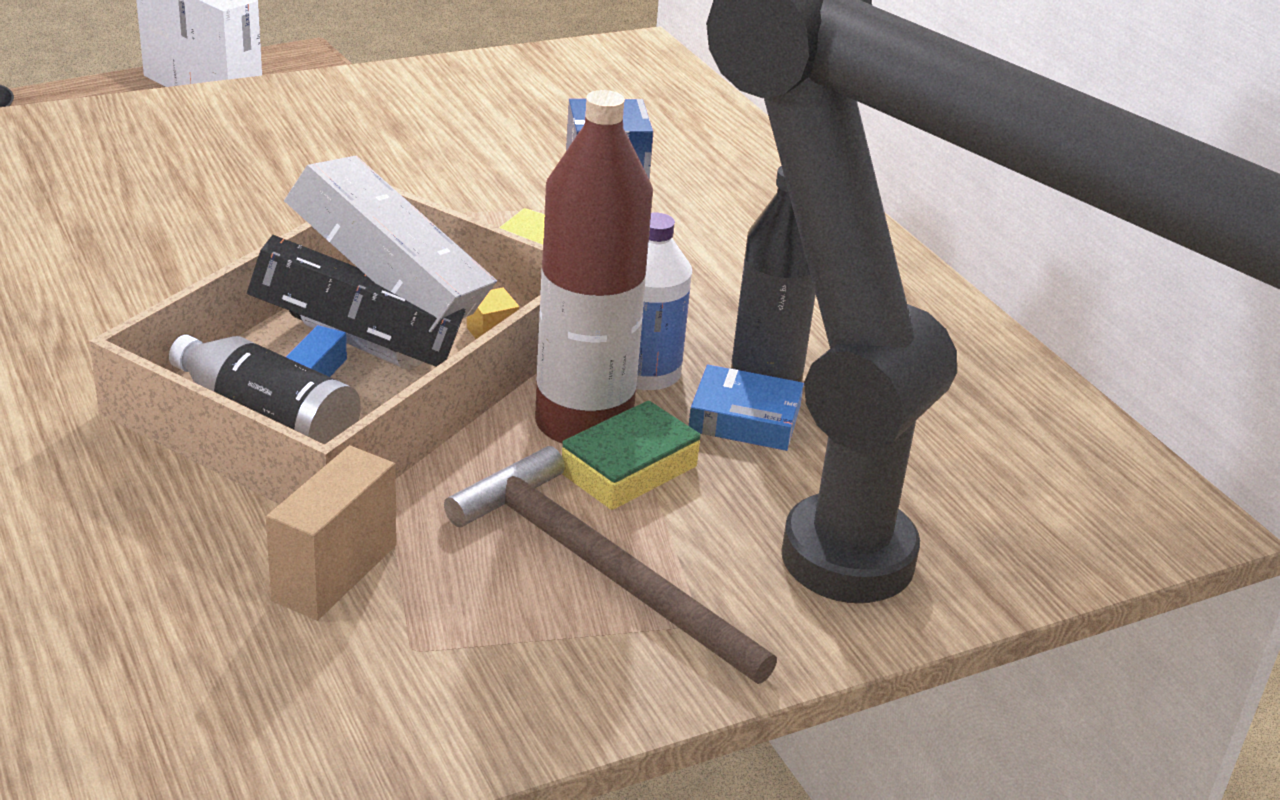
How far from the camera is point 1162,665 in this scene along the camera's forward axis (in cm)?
161.5

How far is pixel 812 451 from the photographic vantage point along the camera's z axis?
1.501 metres

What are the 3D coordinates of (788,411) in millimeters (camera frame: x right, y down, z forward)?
(132, 10, 1501)

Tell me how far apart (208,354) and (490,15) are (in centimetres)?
328.4

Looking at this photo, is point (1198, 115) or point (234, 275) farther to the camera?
point (234, 275)

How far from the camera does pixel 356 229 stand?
1470mm

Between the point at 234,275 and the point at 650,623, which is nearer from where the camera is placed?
the point at 650,623

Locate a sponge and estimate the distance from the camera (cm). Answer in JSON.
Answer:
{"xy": [630, 454], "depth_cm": 141.7}

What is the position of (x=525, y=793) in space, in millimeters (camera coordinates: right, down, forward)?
(-78, 267, 1151)

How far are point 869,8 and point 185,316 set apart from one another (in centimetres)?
69.4

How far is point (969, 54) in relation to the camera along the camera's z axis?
1.101m

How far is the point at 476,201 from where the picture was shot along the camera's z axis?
1838mm

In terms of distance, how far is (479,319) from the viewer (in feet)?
5.197

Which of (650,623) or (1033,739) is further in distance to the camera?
(1033,739)

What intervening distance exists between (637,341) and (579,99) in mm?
276

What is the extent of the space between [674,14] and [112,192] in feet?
2.646

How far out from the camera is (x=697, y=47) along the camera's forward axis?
7.229ft

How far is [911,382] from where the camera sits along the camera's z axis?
123.0cm
